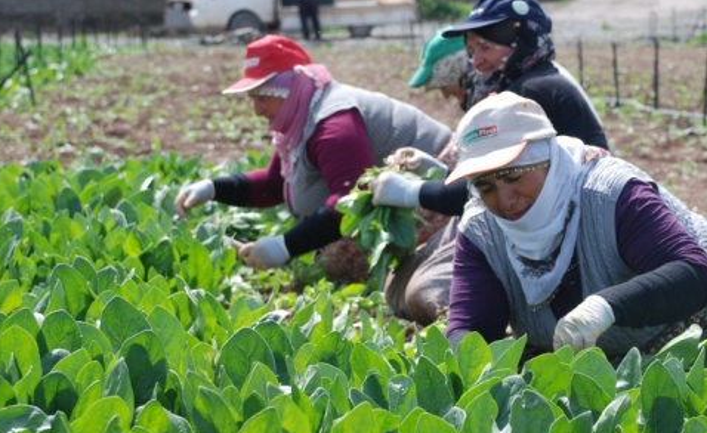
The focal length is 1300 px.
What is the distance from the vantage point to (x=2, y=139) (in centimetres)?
1185

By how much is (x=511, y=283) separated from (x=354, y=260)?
2.04 metres

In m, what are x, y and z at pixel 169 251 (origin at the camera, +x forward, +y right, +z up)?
(4.66, -0.66, -0.13)

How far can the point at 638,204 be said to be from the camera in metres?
3.44

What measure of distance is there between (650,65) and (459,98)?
11.4 meters

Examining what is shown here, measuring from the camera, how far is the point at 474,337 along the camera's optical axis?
302cm

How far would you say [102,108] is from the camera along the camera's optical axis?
1372 cm

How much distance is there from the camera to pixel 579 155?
359 centimetres

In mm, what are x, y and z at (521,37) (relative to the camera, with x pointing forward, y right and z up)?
(4635, 596, 635)

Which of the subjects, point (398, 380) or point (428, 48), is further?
point (428, 48)

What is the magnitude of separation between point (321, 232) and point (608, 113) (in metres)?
7.41

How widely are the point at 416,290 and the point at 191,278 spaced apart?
84 centimetres

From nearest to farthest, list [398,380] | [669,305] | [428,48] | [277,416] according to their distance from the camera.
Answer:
[277,416], [398,380], [669,305], [428,48]

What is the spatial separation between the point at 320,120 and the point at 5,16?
2839 cm

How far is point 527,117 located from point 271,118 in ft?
7.21

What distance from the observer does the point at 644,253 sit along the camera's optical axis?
135 inches

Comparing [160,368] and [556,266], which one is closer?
[160,368]

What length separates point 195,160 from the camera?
23.7 feet

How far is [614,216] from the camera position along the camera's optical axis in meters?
3.49

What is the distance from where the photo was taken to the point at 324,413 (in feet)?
8.53

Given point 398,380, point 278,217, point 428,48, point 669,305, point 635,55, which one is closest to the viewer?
point 398,380

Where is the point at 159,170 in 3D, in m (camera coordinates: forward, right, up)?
(6.94, -1.03, 0.24)

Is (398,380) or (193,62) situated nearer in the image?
(398,380)
